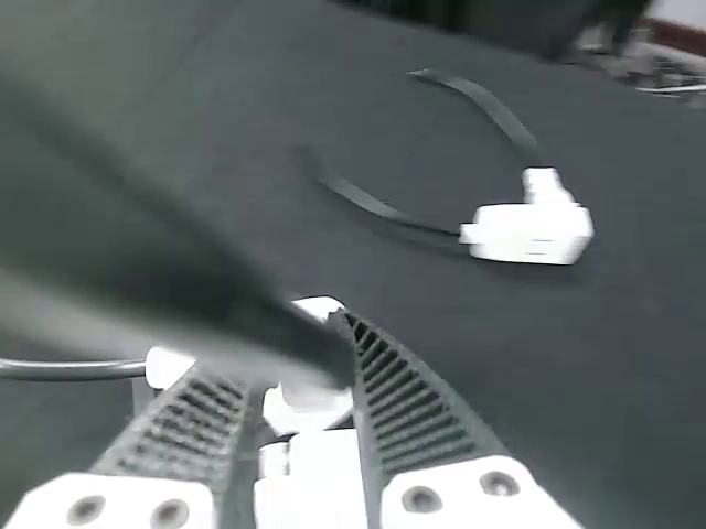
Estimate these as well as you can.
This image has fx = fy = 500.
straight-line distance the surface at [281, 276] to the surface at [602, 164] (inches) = 8.3
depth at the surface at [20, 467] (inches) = 9.1
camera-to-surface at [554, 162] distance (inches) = 12.5
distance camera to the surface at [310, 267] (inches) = 11.1
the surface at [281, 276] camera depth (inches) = 11.1
